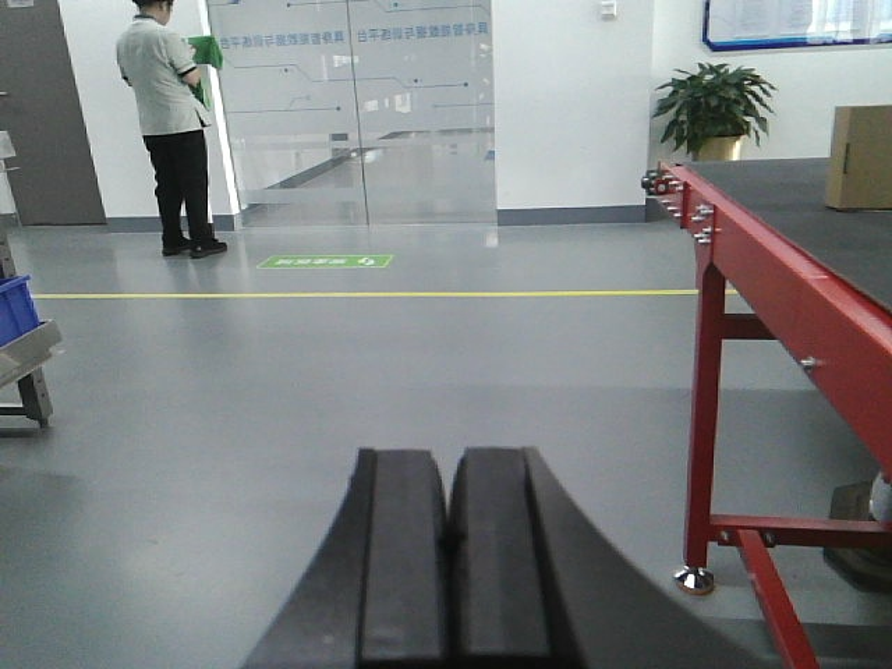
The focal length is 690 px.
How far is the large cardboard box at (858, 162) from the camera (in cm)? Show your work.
Physical size ≈ 15.6 cm
Opposite edges: (858, 106), (858, 208)
Size in the image = 208 - 106 = 102 px
Distance from the camera = focal length * physical size / size in the image = 690 * 15.6 / 102 = 105.5 cm
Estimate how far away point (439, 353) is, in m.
2.532
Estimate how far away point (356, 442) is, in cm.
197.1
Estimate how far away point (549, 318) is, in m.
2.802
